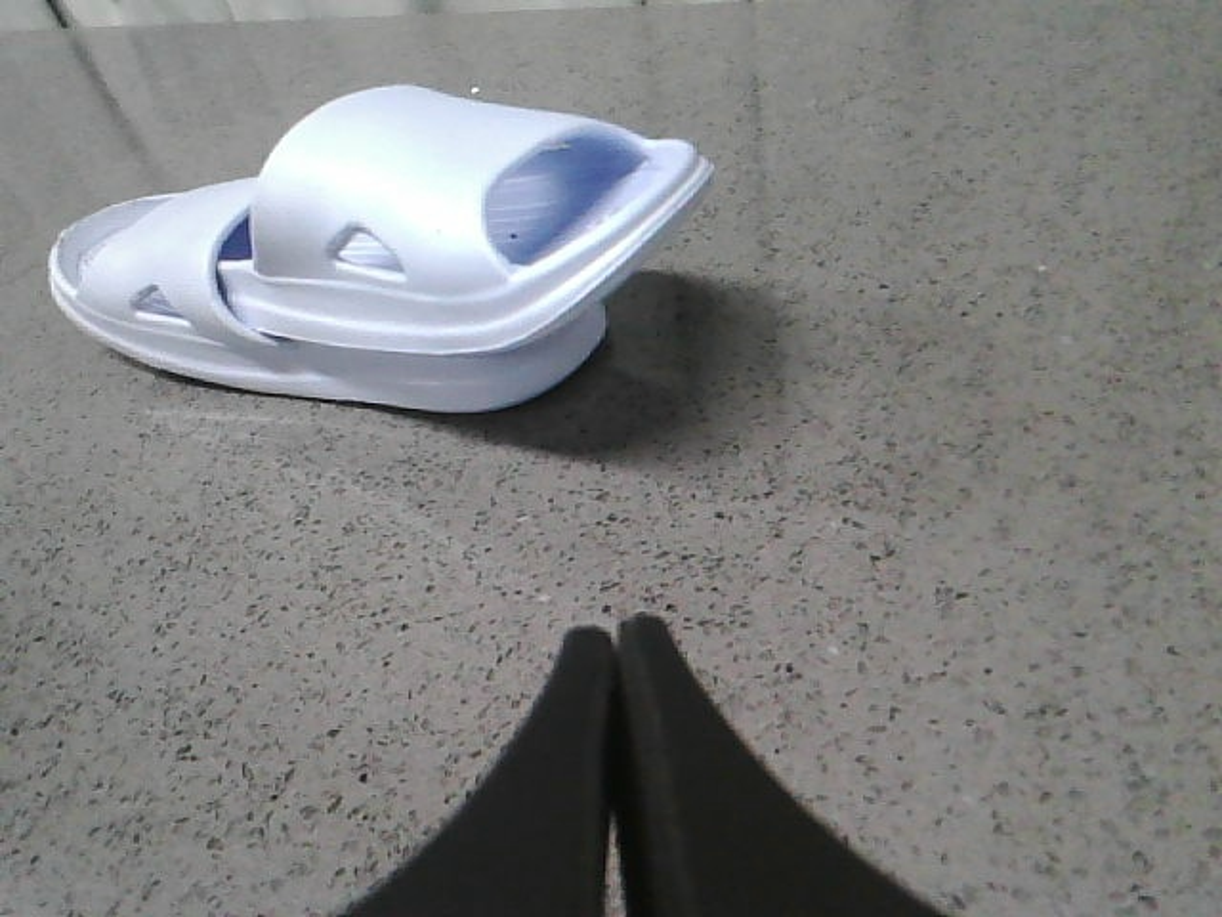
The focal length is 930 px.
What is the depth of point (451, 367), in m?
0.299
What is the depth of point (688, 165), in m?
0.259
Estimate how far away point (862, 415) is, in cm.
28.5
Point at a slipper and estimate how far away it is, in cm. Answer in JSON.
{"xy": [422, 253], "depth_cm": 25.0}
